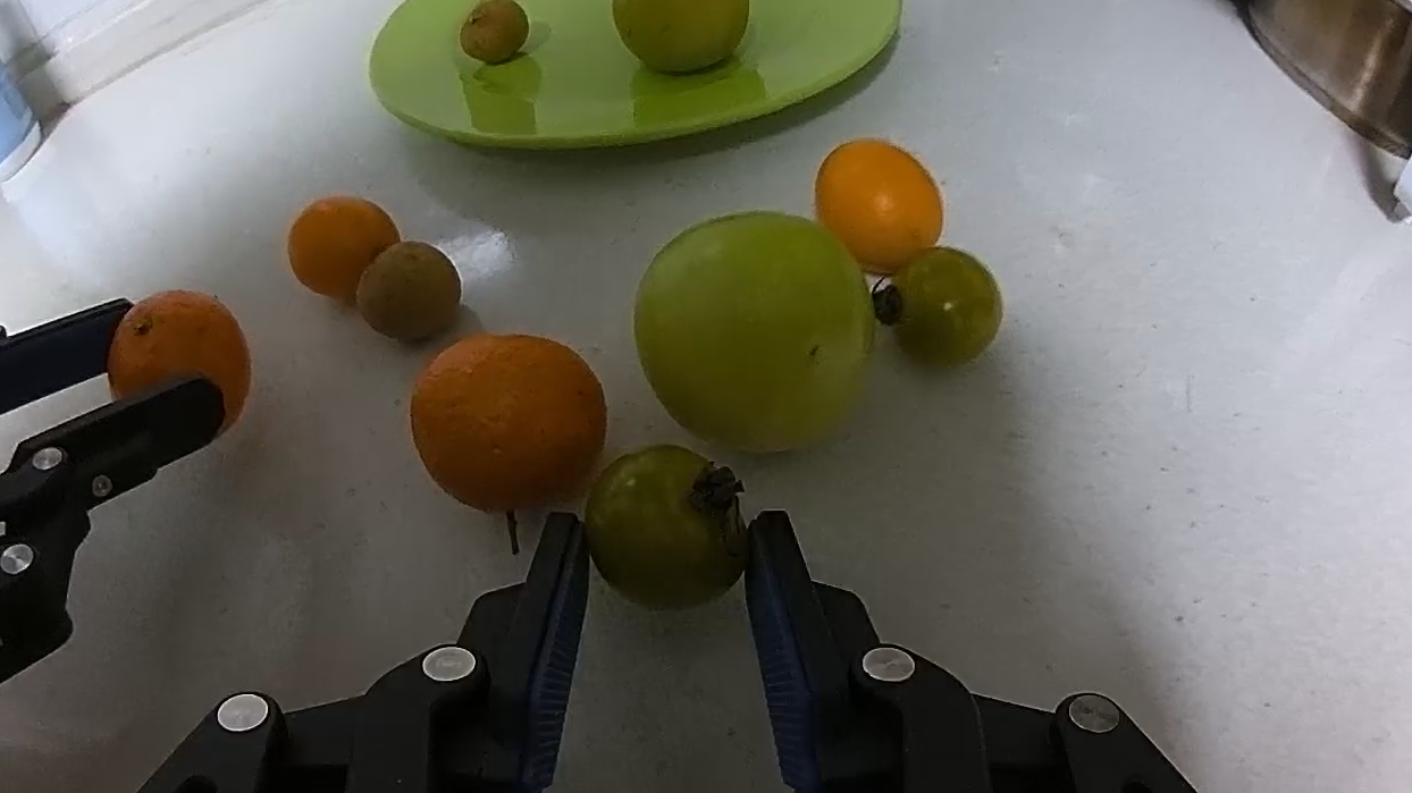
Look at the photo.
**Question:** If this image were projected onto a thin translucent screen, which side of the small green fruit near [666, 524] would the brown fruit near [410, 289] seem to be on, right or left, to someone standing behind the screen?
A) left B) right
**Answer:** B)

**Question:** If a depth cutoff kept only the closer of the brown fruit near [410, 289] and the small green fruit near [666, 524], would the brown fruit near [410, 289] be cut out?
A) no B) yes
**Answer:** B)

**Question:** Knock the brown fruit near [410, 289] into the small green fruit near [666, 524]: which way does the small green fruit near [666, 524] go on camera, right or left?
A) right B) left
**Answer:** A)

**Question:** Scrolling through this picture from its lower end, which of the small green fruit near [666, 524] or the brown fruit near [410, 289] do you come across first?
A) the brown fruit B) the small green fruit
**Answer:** B)

